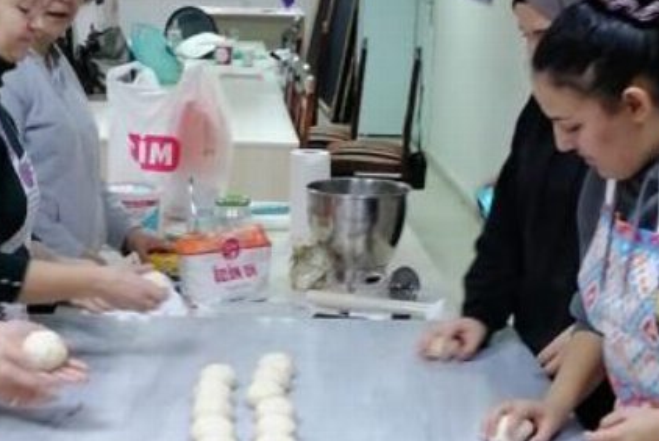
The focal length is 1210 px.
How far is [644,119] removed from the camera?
1425 mm

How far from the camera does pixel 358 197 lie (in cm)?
230

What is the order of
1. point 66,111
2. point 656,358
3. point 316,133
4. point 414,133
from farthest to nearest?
point 414,133, point 316,133, point 66,111, point 656,358

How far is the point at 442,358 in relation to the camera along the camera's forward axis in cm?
184

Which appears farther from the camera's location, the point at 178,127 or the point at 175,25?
the point at 175,25

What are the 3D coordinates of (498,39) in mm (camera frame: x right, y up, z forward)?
(823, 880, 5978)

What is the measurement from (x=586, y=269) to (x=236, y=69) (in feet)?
12.3

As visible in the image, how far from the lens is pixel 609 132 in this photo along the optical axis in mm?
1433

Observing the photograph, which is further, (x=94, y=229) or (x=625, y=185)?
(x=94, y=229)

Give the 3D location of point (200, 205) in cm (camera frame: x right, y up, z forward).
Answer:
(-30, 3, 284)

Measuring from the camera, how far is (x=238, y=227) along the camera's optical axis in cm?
262

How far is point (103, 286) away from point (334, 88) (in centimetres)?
726

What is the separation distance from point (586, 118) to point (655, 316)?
248 mm

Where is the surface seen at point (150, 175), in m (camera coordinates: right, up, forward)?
(-0.43, 0.11, 2.92)

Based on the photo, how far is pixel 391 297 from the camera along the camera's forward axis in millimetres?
2310

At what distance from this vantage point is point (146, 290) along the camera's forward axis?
5.91 feet

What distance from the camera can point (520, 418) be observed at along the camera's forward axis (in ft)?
5.12

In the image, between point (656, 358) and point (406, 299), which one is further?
point (406, 299)

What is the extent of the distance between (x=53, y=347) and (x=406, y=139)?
3.90 m

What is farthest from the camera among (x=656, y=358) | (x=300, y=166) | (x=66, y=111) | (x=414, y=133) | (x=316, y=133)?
(x=414, y=133)

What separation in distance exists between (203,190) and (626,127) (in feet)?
5.22

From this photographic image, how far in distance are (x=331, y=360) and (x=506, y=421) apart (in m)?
0.36

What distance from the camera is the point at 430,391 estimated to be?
5.62ft
